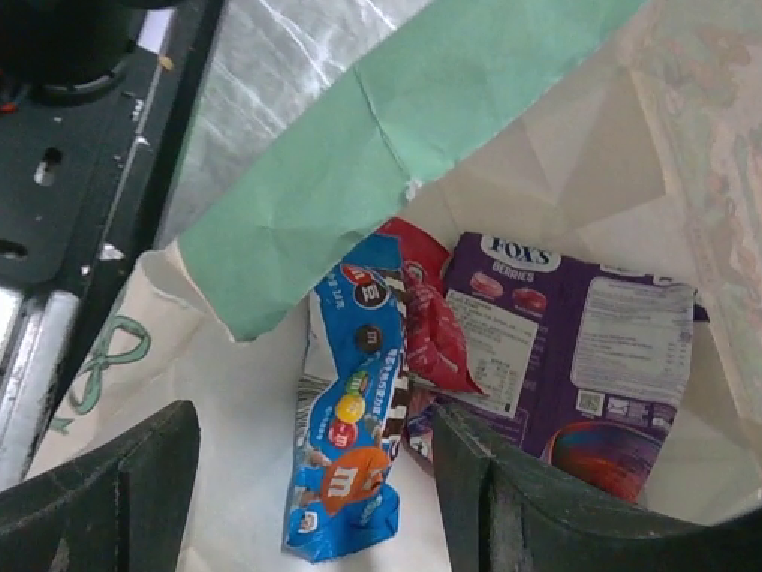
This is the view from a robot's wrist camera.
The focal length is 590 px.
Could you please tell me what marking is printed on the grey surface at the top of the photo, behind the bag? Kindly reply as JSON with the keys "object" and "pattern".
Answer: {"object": "grey surface", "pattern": "marble-like veins"}
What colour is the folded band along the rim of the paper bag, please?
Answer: The folded band along the rim is light green.
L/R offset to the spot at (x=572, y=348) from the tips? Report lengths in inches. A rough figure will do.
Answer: 5 in to the right.
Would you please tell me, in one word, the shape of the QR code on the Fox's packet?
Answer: Square
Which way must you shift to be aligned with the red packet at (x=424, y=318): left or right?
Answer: Right.
